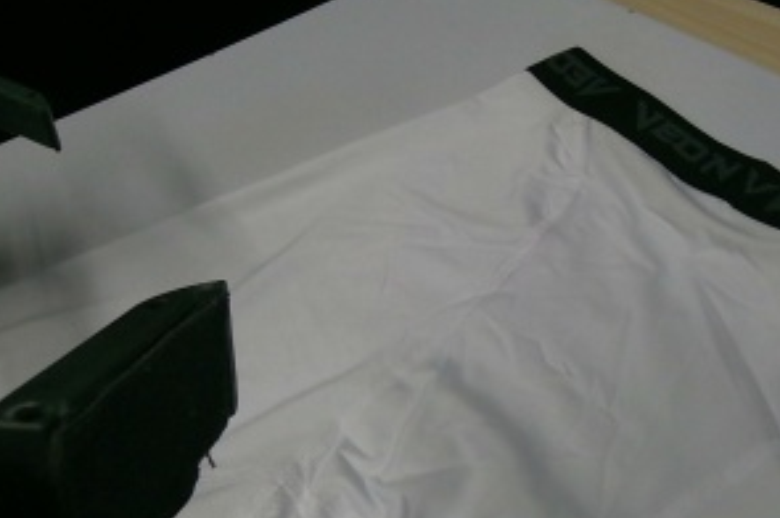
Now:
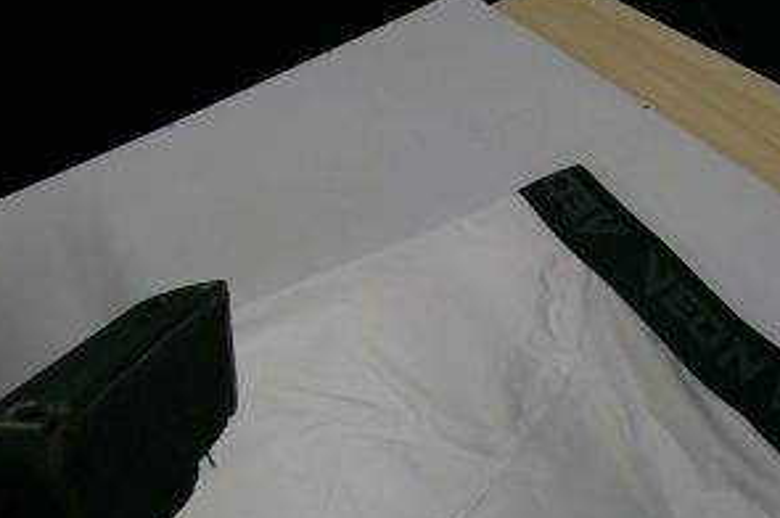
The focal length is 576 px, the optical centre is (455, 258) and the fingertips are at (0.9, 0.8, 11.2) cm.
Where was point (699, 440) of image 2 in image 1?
[687, 217]
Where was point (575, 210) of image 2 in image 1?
[574, 79]
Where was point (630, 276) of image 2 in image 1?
[624, 118]
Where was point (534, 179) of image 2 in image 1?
[538, 60]
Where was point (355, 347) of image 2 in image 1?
[394, 188]
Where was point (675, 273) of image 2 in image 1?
[661, 114]
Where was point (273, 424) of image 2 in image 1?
[329, 245]
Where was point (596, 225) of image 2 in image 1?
[593, 88]
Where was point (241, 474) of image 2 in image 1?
[305, 280]
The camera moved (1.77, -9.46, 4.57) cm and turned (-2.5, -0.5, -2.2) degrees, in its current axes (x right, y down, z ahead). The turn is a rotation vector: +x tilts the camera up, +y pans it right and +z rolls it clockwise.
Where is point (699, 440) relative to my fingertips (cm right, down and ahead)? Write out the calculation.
Match in image 1: (687, 217)
Lens distortion: small
Corrected for the turn = (687, 217) rotated by (2.5, 0.5, 2.2) degrees = (696, 201)
Disparity in y = 201 - 440 = -239 px
Pixels from centre = 201 - 258 = -57 px
Depth = (focal length * move down - pixels from centre * move ahead) / disparity = (576 * (-9.46) - (-57) * 4.57) / (-239) = (-5448.96 - (-260.49)) / (-239) = -5188.47 / (-239) = 21.7 cm
Right of the camera = (x - centre x) * depth / focal length = (699 - 455) * 21.7 / 576 = 9.2 cm
Down from the camera = (y - centre y) * depth / focal length = (440 - 258) * 21.7 / 576 = 6.9 cm
Offset = (right, down, depth) - fingertips = (9.2, 6.9, 21.7) - (0.9, 0.8, 11.2) = (8.3, 6.1, 10.5) cm
Between the fingers? no
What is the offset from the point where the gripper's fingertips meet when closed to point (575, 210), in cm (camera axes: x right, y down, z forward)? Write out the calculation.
Match in image 1: (574, 79)
Lens distortion: small
Corrected for the turn = (574, 79) rotated by (2.5, 0.5, 2.2) degrees = (588, 56)
Disparity in y = 56 - 210 = -154 px
Pixels from centre = 56 - 258 = -202 px
Depth = (focal length * move down - pixels from centre * move ahead) / disparity = (576 * (-9.46) - (-202) * 4.57) / (-154) = (-5448.96 - (-923.14)) / (-154) = -4525.82 / (-154) = 29.4 cm
Right of the camera = (x - centre x) * depth / focal length = (575 - 455) * 29.4 / 576 = 6.1 cm
Down from the camera = (y - centre y) * depth / focal length = (210 - 258) * 29.4 / 576 = -2.4 cm
Offset = (right, down, depth) - fingertips = (6.1, -2.4, 29.4) - (0.9, 0.8, 11.2) = (5.2, -3.2, 18.2) cm
Between the fingers? no
